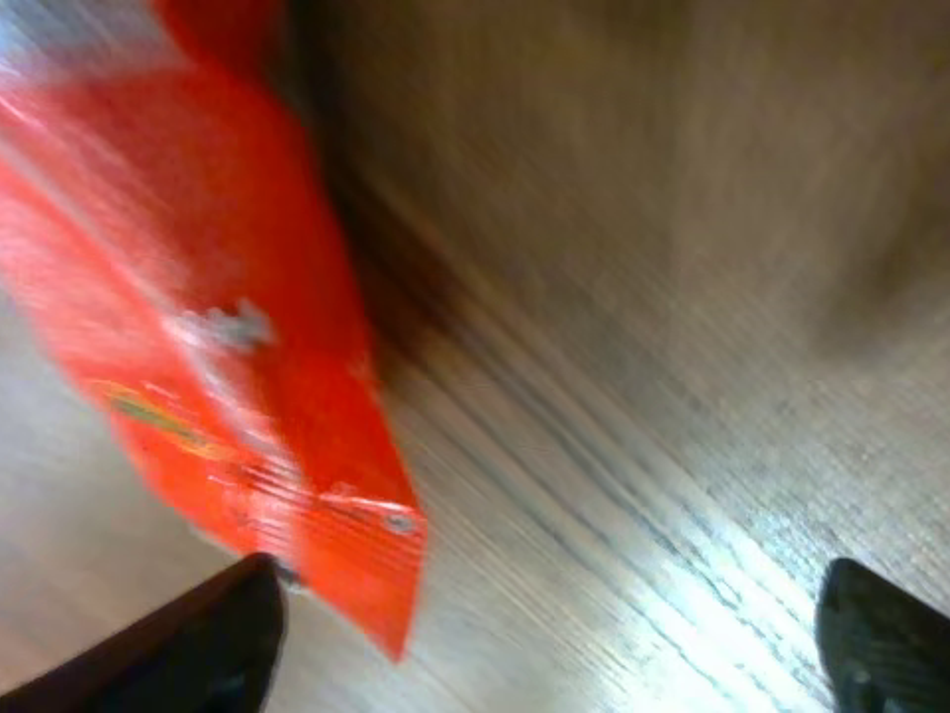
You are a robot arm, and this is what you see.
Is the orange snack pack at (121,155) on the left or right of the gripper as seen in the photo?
Left, I think.

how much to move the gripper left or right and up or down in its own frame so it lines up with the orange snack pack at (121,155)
The gripper should go 2.3 inches to the left and 2.3 inches up.

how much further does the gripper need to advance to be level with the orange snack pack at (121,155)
Around 0.8 inches to go.

